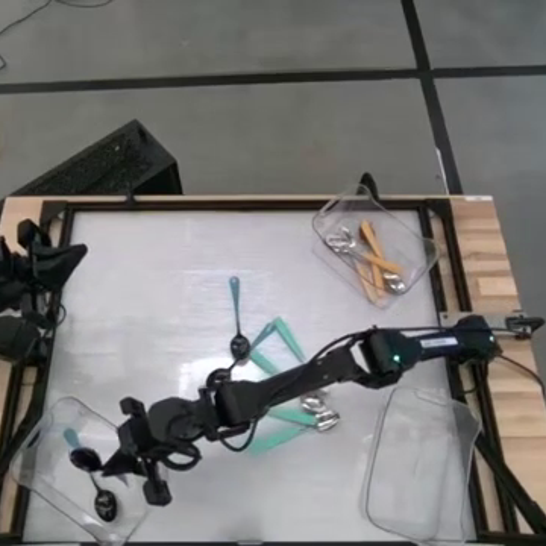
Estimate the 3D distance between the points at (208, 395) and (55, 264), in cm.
30.2
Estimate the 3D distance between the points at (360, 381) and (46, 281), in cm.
49.4
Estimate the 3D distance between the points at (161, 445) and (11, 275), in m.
0.338
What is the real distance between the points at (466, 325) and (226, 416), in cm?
48.4
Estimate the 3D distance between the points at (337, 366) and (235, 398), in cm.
16.4
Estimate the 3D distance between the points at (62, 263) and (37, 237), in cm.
9.4
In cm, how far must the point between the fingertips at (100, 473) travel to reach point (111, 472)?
2.8
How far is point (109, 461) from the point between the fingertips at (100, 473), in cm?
2.8
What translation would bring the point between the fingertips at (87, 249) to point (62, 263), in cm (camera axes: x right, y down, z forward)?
-3.1, 2.0, -1.4
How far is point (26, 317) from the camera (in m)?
0.643
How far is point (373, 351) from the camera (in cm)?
76.8
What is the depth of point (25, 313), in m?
0.641
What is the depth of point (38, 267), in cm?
68.4
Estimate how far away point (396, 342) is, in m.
0.783
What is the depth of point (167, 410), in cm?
69.8
